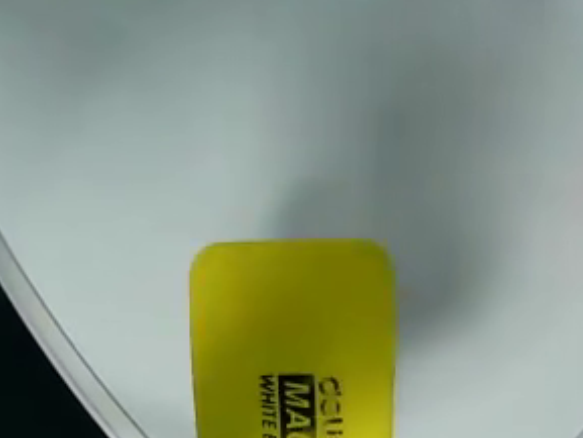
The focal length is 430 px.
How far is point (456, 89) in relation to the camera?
197mm

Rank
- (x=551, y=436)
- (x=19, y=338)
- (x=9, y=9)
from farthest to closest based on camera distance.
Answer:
(x=9, y=9) → (x=19, y=338) → (x=551, y=436)

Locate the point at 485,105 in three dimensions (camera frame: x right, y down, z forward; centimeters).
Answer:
(9.7, -6.0, 19.5)

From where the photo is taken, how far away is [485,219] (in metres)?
0.19

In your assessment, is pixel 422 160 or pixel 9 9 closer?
pixel 422 160

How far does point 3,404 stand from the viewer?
191 millimetres

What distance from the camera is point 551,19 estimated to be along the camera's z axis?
0.661ft

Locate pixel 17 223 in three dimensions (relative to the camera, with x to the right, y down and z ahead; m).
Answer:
(-0.153, -0.003, 0.203)

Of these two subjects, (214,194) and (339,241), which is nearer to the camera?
(339,241)

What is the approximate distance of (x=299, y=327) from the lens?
87 millimetres

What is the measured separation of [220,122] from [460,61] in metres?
0.13

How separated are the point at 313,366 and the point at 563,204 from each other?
17.1 centimetres

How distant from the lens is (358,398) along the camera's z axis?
0.08 m

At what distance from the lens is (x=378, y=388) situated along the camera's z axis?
0.08m

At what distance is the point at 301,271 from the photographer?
8.9 cm

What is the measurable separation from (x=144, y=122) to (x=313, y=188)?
0.09 metres

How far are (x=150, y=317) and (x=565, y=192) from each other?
21.6 cm
